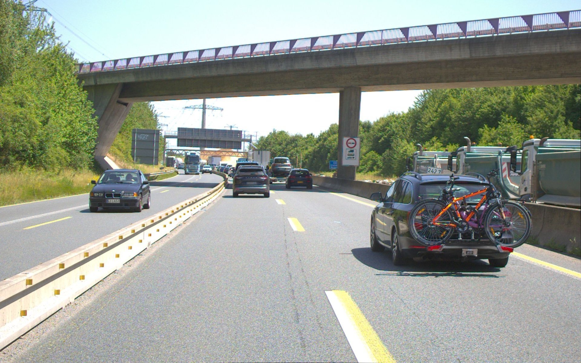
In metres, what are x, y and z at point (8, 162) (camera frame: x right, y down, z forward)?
(-14.58, -0.77, 54.00)

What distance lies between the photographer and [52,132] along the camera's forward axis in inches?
2470

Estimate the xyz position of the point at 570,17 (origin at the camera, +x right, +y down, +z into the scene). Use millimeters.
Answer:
(14812, -8374, 54506)

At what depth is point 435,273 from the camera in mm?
14973

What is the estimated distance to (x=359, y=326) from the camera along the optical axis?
992cm

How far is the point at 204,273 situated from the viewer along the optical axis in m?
14.6

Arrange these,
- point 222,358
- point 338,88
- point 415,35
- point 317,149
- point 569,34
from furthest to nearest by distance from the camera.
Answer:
point 338,88, point 317,149, point 415,35, point 569,34, point 222,358

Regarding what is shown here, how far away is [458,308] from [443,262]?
10.8 feet

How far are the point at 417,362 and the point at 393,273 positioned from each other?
678 centimetres

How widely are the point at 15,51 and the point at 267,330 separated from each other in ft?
153

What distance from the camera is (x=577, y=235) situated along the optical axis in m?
19.2

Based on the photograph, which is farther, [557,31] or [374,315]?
[557,31]

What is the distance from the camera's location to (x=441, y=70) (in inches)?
2631

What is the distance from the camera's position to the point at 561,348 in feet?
29.0

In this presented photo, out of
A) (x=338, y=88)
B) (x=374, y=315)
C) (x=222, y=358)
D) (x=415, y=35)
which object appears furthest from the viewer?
(x=338, y=88)

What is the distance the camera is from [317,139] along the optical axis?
71.6 m

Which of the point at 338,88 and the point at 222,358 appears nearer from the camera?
the point at 222,358

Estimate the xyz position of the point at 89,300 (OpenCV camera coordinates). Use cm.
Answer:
(-221, 135, 1150)

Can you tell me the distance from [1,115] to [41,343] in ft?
134

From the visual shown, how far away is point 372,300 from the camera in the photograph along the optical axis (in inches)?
473

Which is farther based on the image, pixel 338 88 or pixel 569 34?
pixel 338 88

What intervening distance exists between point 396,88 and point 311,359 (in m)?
68.1

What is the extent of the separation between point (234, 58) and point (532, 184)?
158 ft
